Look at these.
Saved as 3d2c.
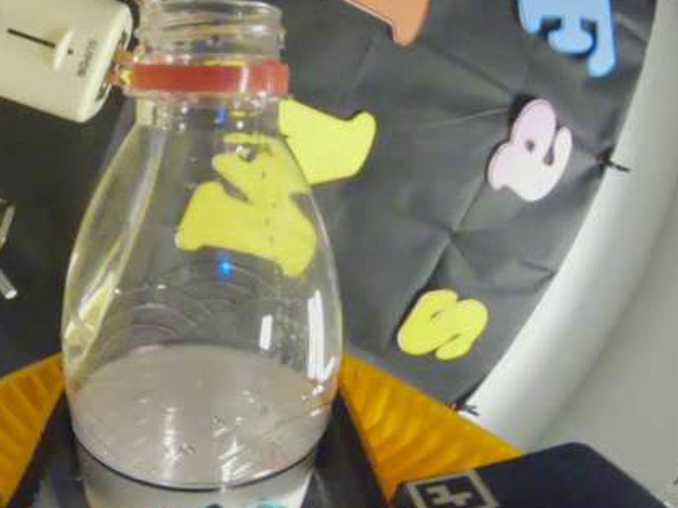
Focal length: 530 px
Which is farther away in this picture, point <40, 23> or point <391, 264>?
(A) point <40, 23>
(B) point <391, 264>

(B)

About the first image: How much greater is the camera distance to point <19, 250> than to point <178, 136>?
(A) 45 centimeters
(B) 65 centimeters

(B)

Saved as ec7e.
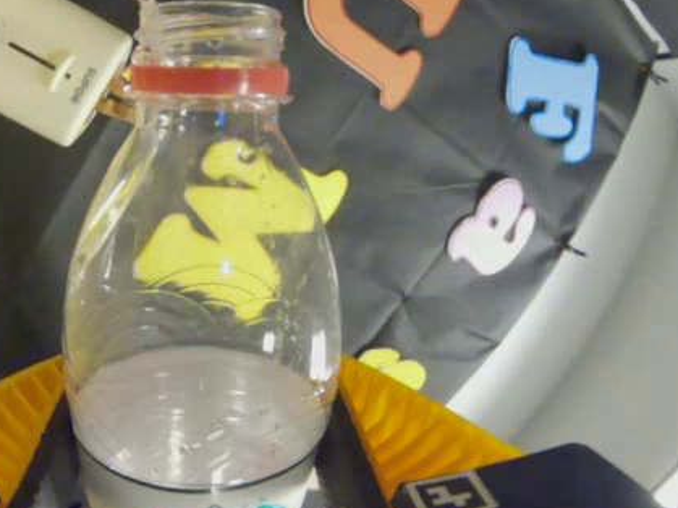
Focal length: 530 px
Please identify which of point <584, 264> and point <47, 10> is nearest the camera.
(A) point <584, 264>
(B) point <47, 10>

(B)

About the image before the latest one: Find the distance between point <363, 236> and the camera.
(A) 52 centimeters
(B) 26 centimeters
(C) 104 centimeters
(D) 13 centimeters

(C)

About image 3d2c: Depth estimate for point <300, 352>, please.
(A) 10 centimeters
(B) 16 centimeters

(A)

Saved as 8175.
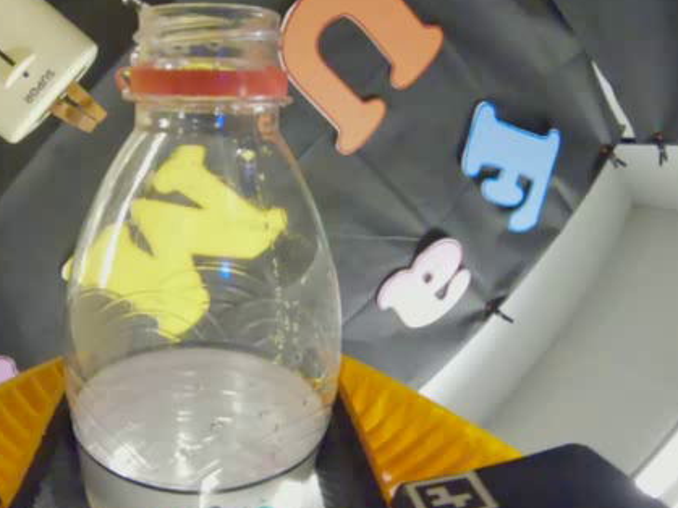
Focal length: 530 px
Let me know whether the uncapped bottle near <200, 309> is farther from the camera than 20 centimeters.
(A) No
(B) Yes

(A)

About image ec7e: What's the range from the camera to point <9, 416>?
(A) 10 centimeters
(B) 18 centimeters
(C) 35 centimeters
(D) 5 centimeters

(A)

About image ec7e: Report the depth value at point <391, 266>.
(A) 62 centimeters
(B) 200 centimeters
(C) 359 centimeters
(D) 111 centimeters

(D)

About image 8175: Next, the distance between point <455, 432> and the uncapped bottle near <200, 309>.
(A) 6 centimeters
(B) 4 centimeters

(A)

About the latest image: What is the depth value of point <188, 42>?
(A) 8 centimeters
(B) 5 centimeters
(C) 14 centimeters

(A)

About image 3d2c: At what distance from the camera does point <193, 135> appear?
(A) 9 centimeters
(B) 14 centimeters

(A)

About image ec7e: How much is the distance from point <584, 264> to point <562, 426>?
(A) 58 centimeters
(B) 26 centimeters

(A)

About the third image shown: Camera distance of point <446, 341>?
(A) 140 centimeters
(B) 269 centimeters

(A)

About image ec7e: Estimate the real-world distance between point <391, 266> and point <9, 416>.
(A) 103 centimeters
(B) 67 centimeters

(A)

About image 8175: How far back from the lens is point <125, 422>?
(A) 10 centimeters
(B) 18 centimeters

(A)

